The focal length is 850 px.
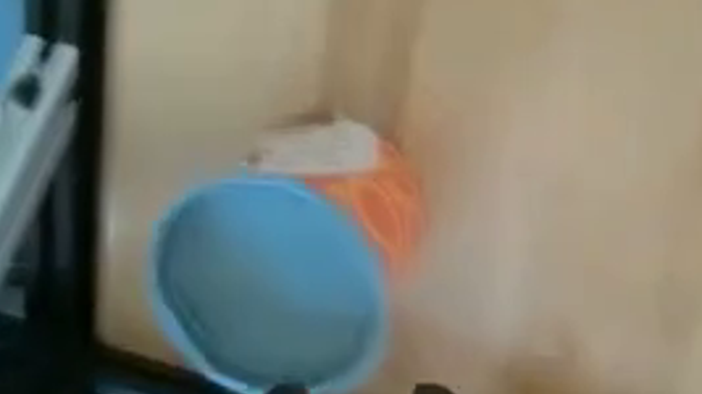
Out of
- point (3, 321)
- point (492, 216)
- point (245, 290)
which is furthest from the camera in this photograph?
point (3, 321)

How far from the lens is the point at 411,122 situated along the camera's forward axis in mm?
253

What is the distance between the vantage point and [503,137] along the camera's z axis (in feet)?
0.809

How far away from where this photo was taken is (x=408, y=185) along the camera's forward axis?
0.815 ft

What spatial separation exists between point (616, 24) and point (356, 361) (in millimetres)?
110

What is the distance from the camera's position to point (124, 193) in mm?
287

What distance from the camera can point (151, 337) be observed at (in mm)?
304

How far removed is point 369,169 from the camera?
22.9 centimetres

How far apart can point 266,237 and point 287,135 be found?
0.118 ft

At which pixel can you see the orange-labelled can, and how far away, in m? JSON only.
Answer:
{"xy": [382, 203], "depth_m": 0.225}

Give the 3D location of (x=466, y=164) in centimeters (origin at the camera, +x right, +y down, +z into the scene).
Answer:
(3.3, -0.9, 25.2)

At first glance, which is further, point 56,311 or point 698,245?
point 56,311

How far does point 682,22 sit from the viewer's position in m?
0.224

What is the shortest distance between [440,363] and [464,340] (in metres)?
0.012

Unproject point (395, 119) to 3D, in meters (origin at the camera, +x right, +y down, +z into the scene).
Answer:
(0.012, -0.022, 0.253)

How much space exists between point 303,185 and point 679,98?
102mm

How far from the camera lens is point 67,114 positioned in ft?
0.878

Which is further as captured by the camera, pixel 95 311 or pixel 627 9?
pixel 95 311
